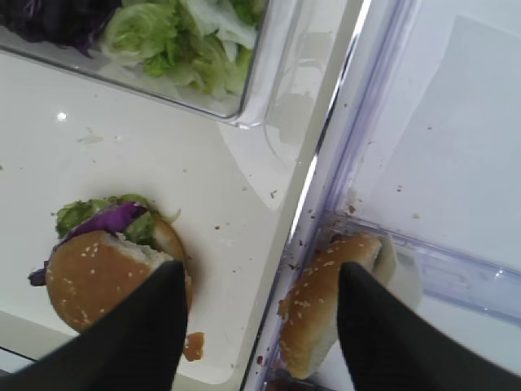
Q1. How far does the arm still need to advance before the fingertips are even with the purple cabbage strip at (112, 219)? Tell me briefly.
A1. About 4.6 inches, forward only.

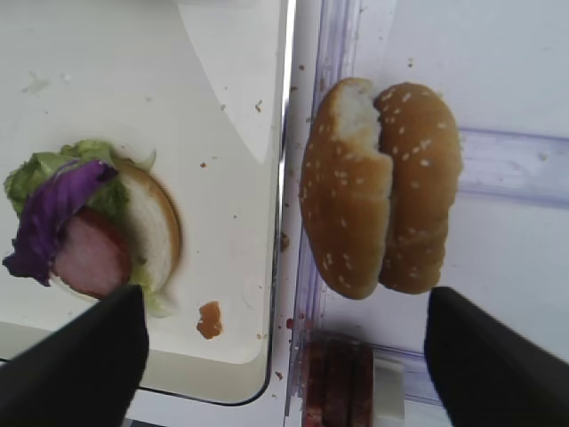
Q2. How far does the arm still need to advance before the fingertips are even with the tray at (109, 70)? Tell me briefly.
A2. About 5.6 inches, forward only.

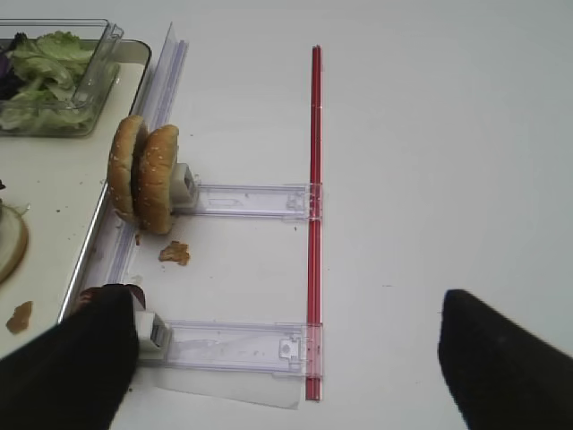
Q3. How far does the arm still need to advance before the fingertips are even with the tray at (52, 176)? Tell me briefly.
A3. About 12.0 inches, forward only.

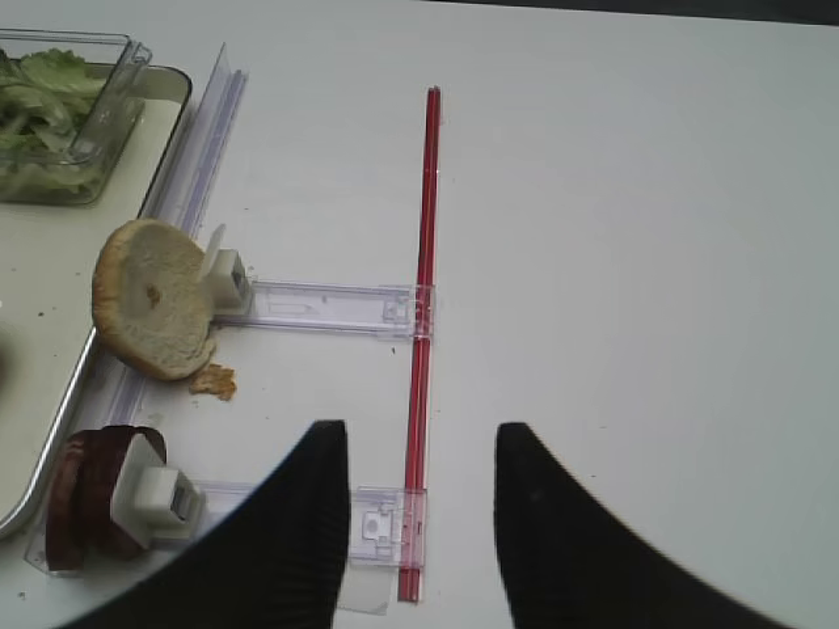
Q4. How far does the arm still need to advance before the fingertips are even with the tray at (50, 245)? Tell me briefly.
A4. About 12.2 inches, forward only.

